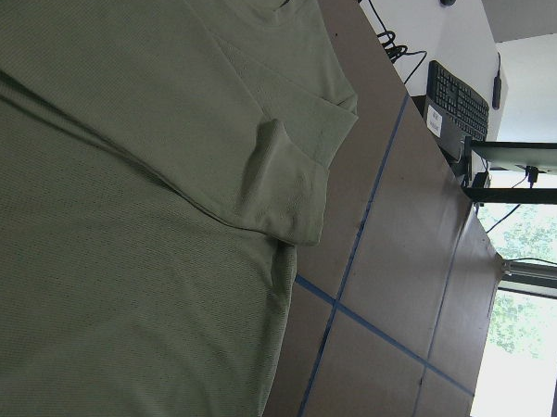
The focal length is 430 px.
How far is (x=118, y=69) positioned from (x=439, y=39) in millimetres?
970

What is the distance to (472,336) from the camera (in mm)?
1139

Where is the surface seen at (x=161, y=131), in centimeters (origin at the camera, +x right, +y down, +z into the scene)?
(-10.6, -7.1, 39.4)

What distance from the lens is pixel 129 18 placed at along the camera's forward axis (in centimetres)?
36.8

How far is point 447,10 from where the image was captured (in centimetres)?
113.1

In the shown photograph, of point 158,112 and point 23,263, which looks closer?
point 23,263

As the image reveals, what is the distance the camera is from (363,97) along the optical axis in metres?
0.664

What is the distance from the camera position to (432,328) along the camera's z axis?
36.44 inches

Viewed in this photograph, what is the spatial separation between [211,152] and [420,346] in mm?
666

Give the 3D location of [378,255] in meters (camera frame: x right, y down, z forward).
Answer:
(0.170, 0.079, 0.729)

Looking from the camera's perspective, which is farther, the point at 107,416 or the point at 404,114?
the point at 404,114

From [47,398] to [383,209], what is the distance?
1.818ft

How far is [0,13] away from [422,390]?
3.096 ft

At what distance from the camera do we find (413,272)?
2.753 ft

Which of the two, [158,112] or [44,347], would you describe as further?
[158,112]

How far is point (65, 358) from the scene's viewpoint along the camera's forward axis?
343mm

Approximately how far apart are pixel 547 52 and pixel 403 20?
162.6 cm

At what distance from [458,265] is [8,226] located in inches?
37.68

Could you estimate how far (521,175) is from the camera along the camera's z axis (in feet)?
3.746

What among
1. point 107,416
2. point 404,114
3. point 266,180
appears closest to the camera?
point 107,416

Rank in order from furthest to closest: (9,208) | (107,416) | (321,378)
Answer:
(321,378), (107,416), (9,208)

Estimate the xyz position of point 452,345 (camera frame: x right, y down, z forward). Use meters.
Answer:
(0.419, 0.329, 1.033)

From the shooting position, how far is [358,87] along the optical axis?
25.63 inches
